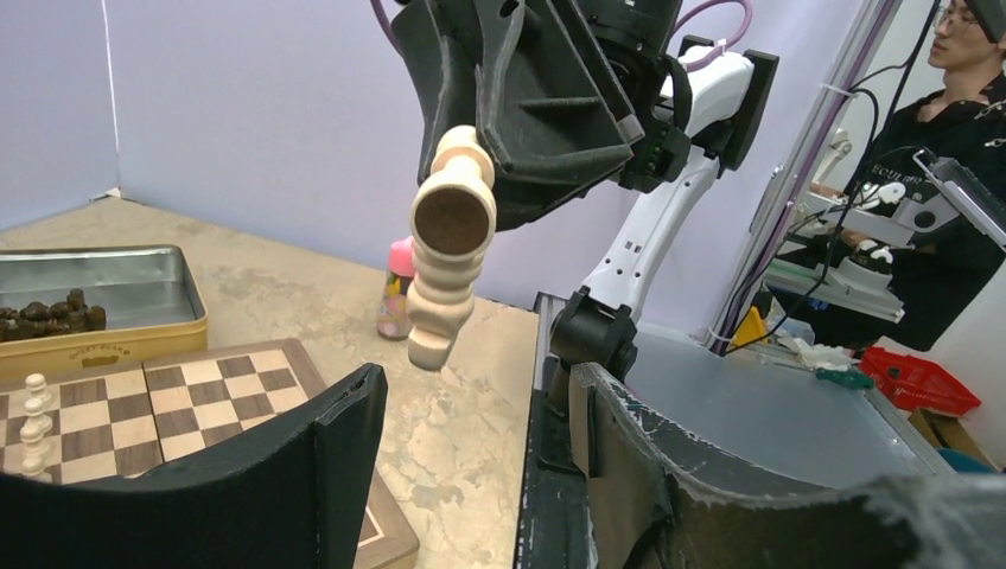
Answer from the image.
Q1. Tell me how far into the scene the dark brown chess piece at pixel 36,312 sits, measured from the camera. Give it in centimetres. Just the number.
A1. 47.7

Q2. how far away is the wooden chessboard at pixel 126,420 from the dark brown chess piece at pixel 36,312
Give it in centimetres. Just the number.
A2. 17.3

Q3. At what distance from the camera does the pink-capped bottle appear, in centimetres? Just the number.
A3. 63.8

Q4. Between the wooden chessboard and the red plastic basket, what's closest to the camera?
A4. wooden chessboard

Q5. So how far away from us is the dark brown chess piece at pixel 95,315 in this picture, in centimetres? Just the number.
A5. 49.4

